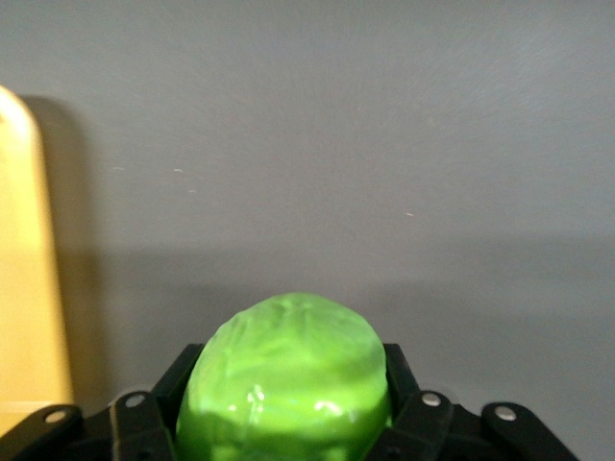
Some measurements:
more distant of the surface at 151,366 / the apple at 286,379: the surface at 151,366
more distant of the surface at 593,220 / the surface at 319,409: the surface at 593,220
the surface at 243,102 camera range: 25.4 centimetres
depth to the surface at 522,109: 25.3 centimetres
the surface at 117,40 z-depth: 24.9 centimetres
